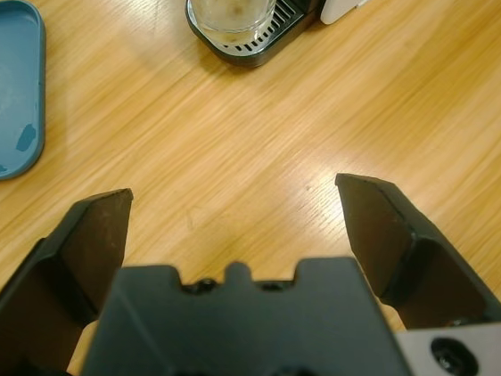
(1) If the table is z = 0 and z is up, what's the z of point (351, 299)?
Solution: 6.7 inches.
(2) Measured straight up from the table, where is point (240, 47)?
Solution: 1.0 inches.
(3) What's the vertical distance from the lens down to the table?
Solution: 8.7 inches.
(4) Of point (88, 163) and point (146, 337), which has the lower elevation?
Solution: Point (88, 163).
